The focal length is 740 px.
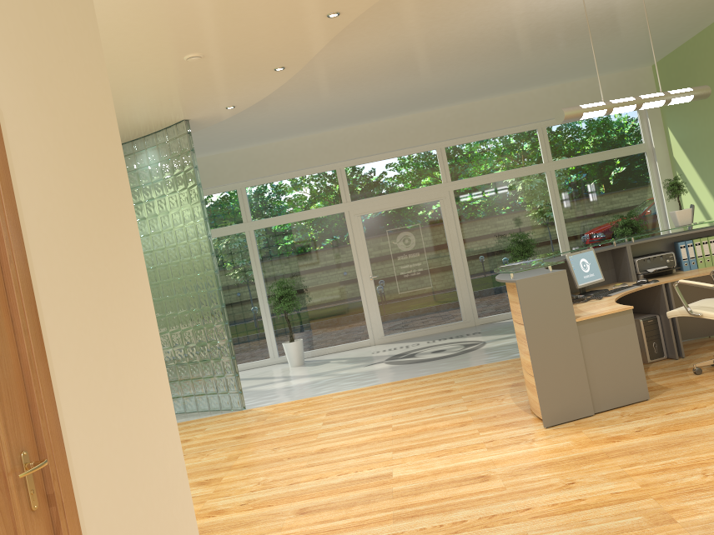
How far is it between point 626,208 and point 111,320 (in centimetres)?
1049

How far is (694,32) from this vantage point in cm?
969

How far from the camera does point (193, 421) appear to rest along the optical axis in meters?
8.33

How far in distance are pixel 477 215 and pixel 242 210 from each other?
149 inches

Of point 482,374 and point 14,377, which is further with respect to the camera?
point 482,374

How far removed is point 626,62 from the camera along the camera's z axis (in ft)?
35.4

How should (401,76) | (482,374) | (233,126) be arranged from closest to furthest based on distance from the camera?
(482,374) < (401,76) < (233,126)

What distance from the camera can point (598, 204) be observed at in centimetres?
1173

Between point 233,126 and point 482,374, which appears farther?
point 233,126

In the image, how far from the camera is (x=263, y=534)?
426cm

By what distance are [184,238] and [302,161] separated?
3.61 m

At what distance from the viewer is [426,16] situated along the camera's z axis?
6748 mm

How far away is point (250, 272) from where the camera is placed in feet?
39.4

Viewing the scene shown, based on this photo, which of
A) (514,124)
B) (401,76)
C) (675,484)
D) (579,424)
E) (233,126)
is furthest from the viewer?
(514,124)

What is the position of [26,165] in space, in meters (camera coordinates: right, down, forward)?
(-0.99, -0.31, 2.23)

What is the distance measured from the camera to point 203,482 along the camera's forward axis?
5.65 m

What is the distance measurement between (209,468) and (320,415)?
1500 millimetres

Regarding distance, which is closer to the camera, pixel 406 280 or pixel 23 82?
pixel 23 82

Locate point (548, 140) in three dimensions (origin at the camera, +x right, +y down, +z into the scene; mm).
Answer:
(3050, -2027, 11722)

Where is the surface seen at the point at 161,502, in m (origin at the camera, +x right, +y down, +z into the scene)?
(-0.73, 0.88, 2.79)

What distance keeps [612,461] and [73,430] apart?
3.20 metres

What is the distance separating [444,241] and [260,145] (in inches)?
131

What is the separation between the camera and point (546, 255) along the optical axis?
6.68m
